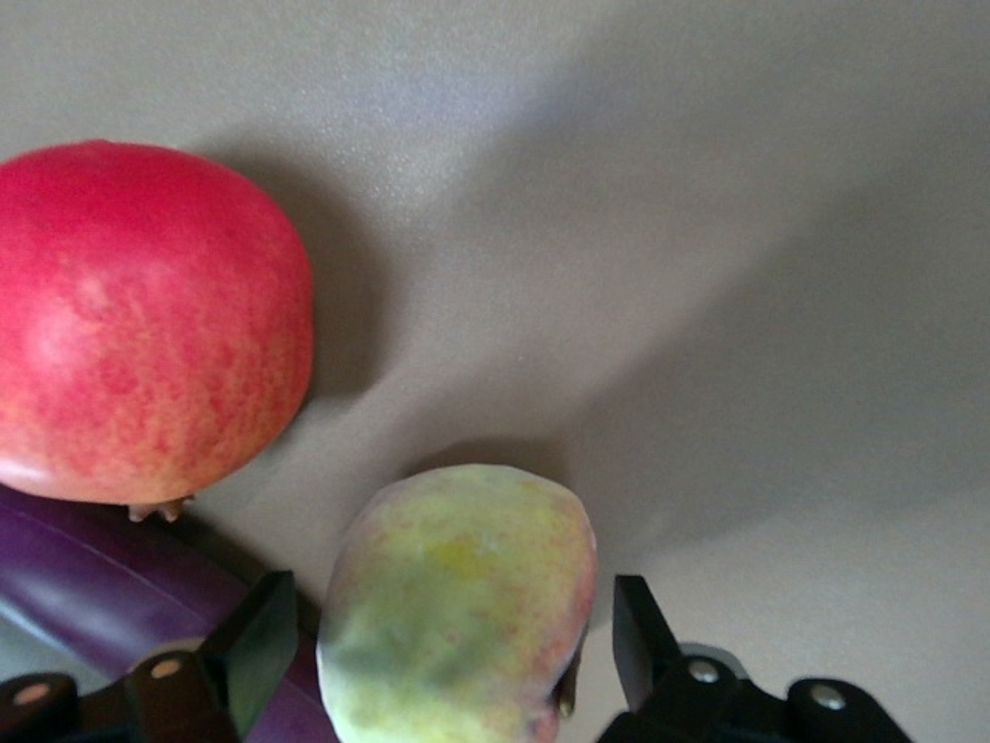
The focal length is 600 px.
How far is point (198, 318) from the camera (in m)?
0.109
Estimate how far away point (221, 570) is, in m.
0.188
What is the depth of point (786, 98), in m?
0.135
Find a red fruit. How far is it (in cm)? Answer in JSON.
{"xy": [157, 279], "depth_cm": 10.4}
